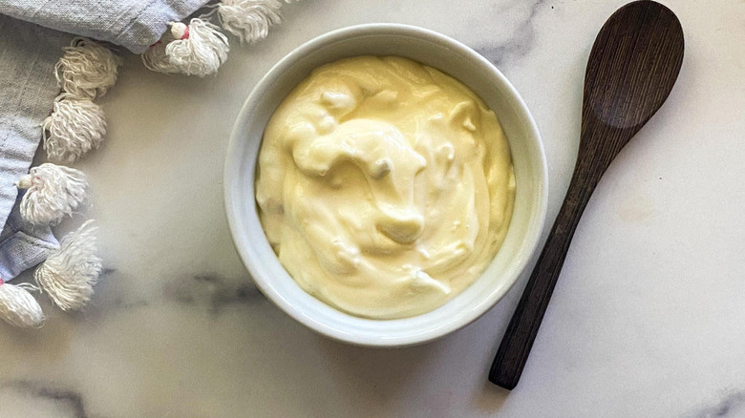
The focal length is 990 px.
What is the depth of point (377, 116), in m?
0.34
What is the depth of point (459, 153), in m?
0.33
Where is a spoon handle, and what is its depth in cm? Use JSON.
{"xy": [542, 282], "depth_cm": 35.9}
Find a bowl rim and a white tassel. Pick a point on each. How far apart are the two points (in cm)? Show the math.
Bowl rim: at (234, 169), depth ≈ 32.7 cm
White tassel: at (72, 269), depth ≈ 35.8 cm
Offset in the image plane ≈ 7.2 cm
Depth offset = 35.8 - 32.7 = 3.1 cm
Distance = √(offset in the image plane² + depth offset²) = √(7.2² + 3.1²) = 7.8 cm
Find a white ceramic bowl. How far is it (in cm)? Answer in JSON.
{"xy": [448, 64], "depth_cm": 33.8}
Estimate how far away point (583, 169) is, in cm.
36.1
